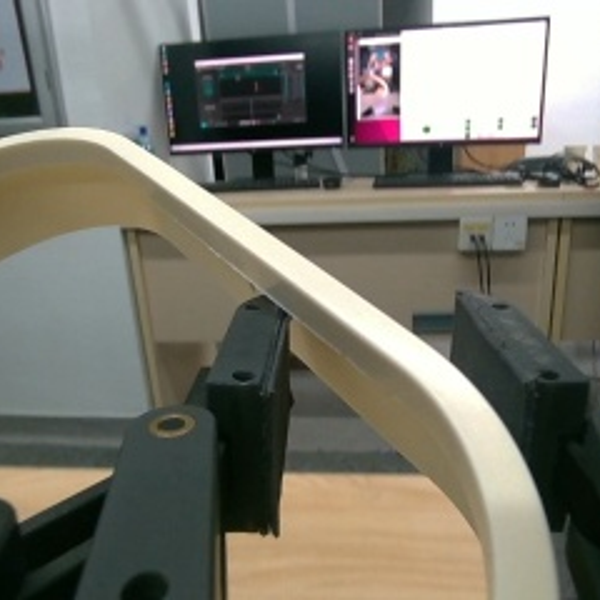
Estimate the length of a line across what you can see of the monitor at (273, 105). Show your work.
True size ≈ 58.2 cm
Edge pixels: (166, 112), (341, 101)
Size in the image = √((341 - 166)² + (112 - 101)²) = 175 px
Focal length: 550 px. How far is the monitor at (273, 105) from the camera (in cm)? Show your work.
Distance = focal length × true size / size in the image = 550 × 58.2 / 175 = 182.9 cm
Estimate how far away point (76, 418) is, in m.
1.705
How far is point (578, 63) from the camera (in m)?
2.945
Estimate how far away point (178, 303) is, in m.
1.586
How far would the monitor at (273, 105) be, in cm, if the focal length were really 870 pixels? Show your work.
Distance = focal length × true size / size in the image = 870 × 58.2 / 175 = 289.3 cm
